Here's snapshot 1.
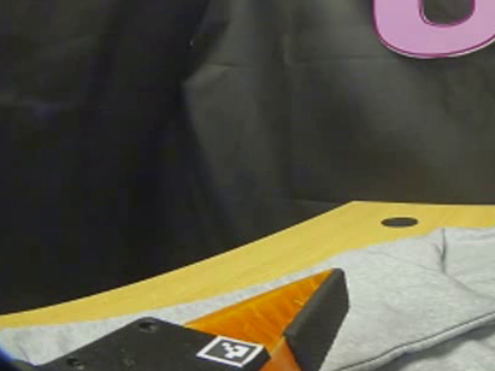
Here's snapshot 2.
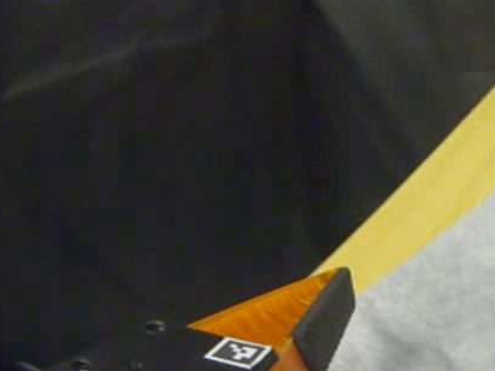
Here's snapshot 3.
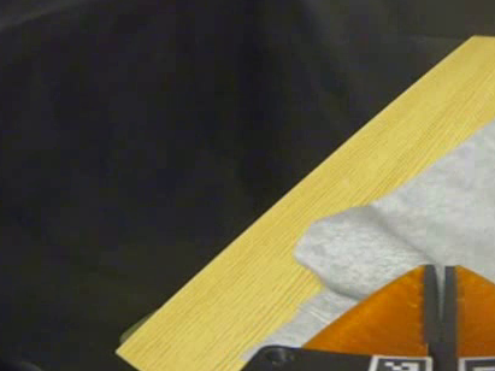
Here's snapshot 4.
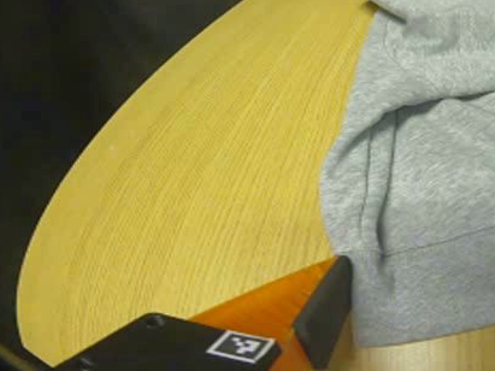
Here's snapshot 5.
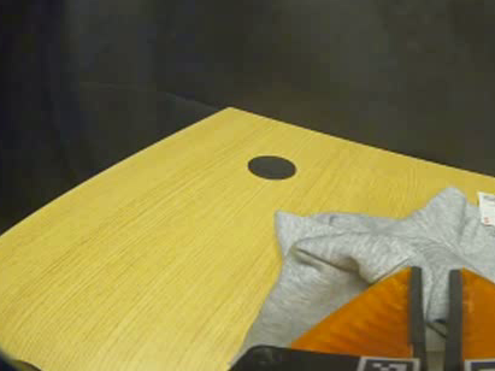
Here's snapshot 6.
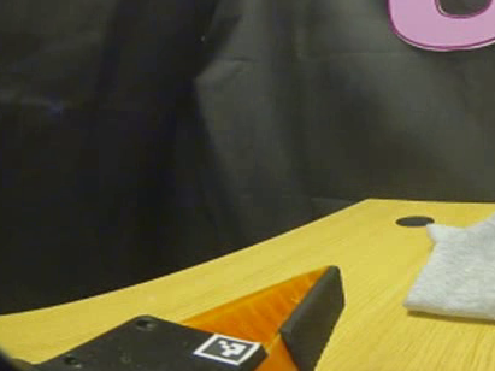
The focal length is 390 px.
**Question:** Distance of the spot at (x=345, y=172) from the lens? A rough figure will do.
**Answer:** 28 inches

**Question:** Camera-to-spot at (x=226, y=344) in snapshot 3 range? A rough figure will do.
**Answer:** 10 inches

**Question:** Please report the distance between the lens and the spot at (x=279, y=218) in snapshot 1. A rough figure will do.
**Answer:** 33 inches

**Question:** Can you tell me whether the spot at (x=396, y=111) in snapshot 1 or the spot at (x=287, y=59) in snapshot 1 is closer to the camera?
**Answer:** the spot at (x=396, y=111) in snapshot 1

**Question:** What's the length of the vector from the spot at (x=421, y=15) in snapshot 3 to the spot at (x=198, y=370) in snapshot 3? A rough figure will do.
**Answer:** 29 inches

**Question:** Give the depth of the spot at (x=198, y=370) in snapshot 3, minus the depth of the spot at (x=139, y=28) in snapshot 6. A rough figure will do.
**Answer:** -18 inches

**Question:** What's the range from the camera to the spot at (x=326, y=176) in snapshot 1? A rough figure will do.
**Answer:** 30 inches

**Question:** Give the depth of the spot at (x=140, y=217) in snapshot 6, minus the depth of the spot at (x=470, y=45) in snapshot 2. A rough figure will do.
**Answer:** 8 inches

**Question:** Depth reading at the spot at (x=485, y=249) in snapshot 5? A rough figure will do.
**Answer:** 13 inches

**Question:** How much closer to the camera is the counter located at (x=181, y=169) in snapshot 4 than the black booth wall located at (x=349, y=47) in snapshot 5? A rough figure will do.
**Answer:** 7 inches

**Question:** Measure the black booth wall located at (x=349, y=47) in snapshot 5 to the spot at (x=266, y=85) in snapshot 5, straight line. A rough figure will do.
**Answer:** 6 inches

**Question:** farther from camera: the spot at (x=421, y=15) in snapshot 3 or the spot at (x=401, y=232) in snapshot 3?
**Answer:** the spot at (x=421, y=15) in snapshot 3

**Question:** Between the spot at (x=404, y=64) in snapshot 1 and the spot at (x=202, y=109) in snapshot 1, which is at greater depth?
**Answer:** the spot at (x=202, y=109) in snapshot 1

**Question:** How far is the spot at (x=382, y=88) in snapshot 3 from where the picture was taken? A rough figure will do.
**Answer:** 30 inches

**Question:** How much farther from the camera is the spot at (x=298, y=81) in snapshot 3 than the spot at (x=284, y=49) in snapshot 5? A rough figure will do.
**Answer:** 12 inches

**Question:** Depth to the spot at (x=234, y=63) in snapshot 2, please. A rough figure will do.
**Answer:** 26 inches

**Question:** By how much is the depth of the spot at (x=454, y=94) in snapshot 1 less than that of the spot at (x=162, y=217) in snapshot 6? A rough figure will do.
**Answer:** 11 inches

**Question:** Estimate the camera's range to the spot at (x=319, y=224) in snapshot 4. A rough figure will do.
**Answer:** 8 inches

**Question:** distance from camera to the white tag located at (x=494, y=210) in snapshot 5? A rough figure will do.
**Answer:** 16 inches

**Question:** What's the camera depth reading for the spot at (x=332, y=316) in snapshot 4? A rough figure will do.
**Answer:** 5 inches

